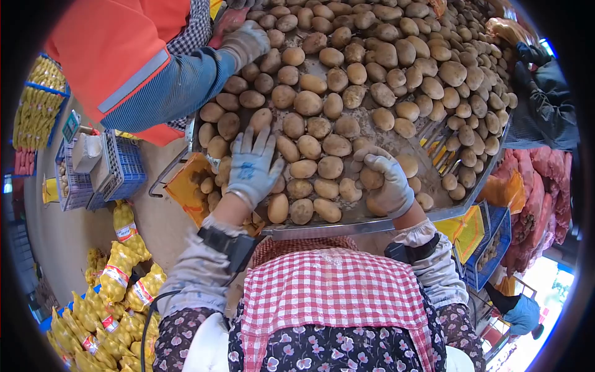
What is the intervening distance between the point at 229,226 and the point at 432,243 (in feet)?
1.189

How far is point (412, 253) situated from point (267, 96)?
1.470 ft

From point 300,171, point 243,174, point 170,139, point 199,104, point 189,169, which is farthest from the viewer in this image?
point 189,169

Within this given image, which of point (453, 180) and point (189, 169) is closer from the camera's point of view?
point (453, 180)

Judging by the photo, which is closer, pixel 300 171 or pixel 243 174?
pixel 243 174

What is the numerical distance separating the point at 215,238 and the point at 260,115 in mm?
267

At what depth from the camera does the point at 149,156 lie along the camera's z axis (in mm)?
1182

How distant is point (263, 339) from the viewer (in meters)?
0.138

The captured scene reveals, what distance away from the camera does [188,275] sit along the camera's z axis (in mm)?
246

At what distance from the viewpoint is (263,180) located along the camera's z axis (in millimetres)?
359

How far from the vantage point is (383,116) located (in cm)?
37.2

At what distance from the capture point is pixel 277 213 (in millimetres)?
416

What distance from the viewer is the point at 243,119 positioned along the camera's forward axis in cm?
43.0

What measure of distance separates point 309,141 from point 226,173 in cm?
19.0

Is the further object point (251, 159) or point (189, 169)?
point (189, 169)

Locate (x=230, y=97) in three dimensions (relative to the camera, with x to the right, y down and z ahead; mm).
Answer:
(-149, -217, 386)

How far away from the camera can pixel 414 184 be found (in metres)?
0.400

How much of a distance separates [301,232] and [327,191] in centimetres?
13.5

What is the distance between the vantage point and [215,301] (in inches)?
9.51

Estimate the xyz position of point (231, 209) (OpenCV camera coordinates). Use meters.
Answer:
(-0.109, 0.032, 0.314)

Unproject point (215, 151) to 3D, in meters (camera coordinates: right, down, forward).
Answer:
(-0.179, -0.090, 0.401)

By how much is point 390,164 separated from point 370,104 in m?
0.221

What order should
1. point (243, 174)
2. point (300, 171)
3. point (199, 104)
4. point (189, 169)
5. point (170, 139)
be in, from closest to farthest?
point (199, 104), point (243, 174), point (300, 171), point (170, 139), point (189, 169)
